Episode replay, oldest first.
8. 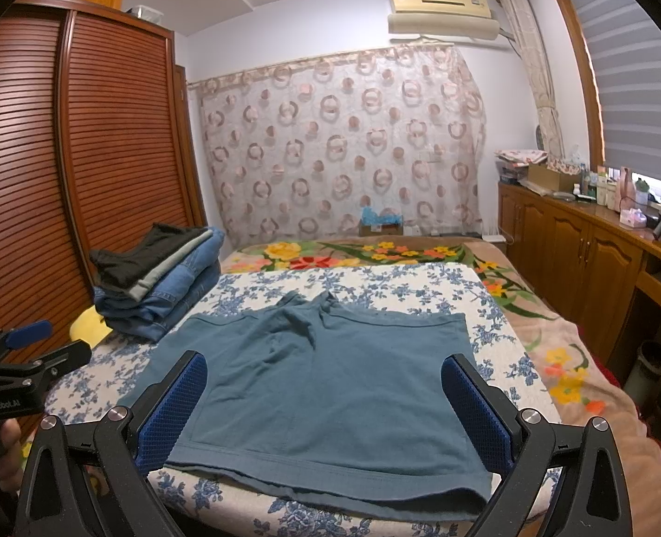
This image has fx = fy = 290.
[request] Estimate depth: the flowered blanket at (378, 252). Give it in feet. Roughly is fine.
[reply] 5
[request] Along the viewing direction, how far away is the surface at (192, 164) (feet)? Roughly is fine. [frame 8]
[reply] 7
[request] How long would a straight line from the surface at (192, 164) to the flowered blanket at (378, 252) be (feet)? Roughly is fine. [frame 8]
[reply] 6
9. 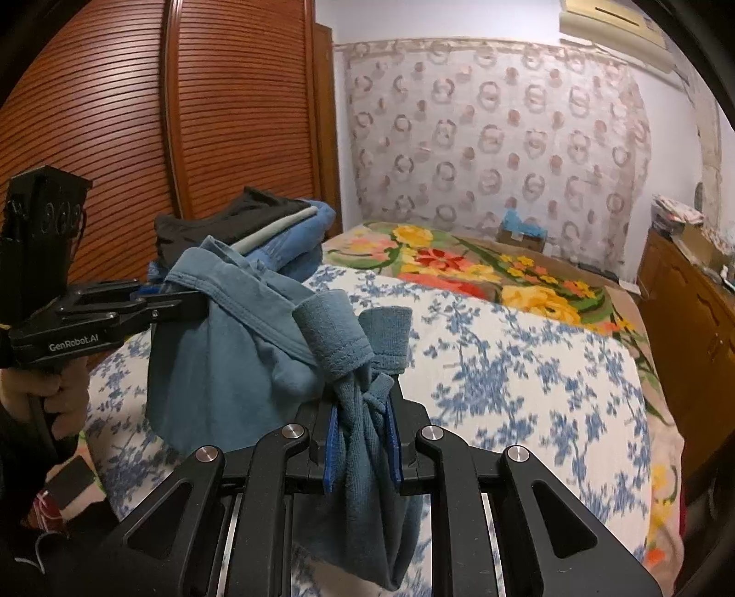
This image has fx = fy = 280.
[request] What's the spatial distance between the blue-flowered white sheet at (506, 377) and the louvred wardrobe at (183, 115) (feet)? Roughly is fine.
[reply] 3
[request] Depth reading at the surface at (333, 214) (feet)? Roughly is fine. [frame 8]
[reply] 7
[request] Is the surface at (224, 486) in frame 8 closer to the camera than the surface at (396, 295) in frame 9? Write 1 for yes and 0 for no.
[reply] 1
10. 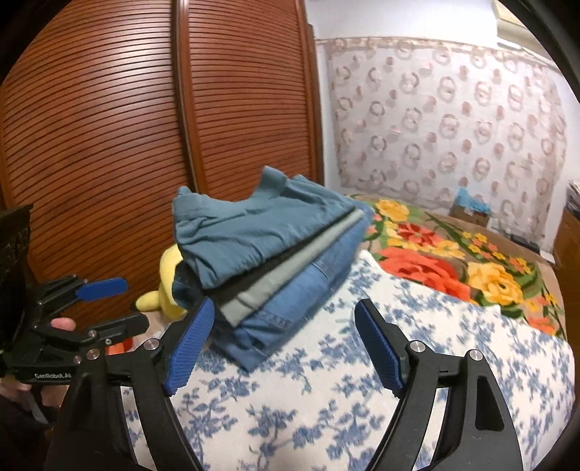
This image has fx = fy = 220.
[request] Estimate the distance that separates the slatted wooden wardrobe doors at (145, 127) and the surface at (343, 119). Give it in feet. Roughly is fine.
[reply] 6
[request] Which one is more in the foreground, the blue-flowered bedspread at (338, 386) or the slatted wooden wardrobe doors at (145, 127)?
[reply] blue-flowered bedspread
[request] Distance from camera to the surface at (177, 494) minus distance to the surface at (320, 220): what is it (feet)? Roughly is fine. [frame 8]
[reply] -7
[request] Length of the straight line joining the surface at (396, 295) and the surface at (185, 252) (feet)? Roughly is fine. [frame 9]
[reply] 1
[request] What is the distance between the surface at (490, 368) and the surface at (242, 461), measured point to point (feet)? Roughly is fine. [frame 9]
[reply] 1
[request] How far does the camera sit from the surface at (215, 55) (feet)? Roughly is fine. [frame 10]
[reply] 2
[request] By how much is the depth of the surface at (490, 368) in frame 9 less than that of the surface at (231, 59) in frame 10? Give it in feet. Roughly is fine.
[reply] 1
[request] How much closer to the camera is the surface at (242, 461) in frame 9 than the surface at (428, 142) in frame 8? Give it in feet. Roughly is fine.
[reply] 6
